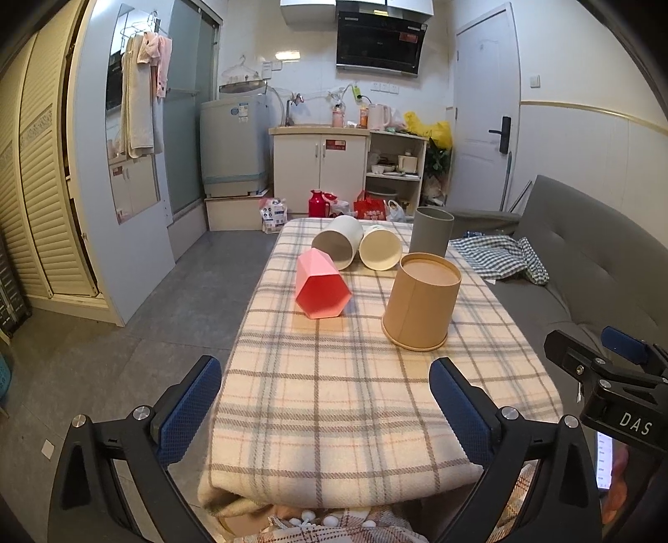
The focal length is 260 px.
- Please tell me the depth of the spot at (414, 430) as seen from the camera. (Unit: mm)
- 193 mm
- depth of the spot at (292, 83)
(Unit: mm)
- 1722 mm
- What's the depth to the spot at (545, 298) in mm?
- 715 mm
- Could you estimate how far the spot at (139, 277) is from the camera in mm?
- 1091 mm
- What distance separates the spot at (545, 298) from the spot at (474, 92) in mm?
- 1676 mm
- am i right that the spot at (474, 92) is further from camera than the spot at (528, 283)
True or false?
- True
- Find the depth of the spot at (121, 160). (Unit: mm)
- 813 mm
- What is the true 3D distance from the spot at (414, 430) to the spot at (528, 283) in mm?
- 971 mm
